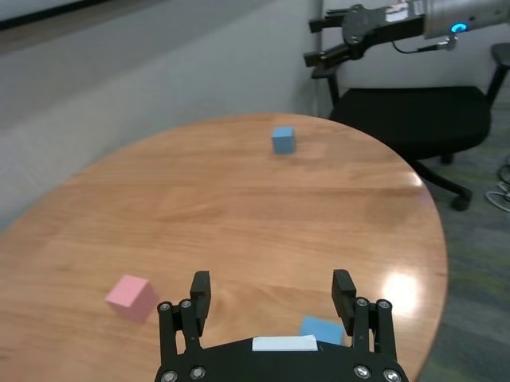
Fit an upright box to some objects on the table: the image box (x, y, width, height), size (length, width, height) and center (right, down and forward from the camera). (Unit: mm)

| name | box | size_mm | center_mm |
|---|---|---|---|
| pink cube | [105, 275, 54, 47] | [32, 30, 31] | [-115, 106, 294] |

